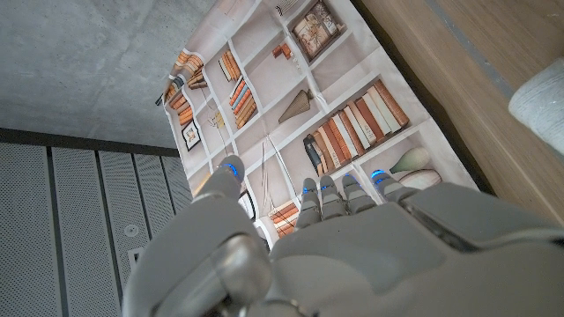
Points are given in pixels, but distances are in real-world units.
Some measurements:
The segment joining the spot at (122, 186) and the spot at (234, 97) has a length of 1069 millimeters.
Of the spot at (122, 186) and the spot at (440, 102), the one nearer the lens is the spot at (440, 102).
Out of the spot at (487, 164) and the spot at (257, 106), closest to the camera is the spot at (487, 164).
The z-distance from the camera to the spot at (177, 112) is 927 millimeters.
The range from the camera to the spot at (90, 210) is 1095 millimeters.
The spot at (487, 164) lies at a distance from the spot at (257, 106) of about 622 millimeters.
Taking depth into account, the spot at (440, 102) and the spot at (177, 112) are 988 millimeters apart.
Relative to the camera, the spot at (234, 97) sits at a depth of 756 millimeters.
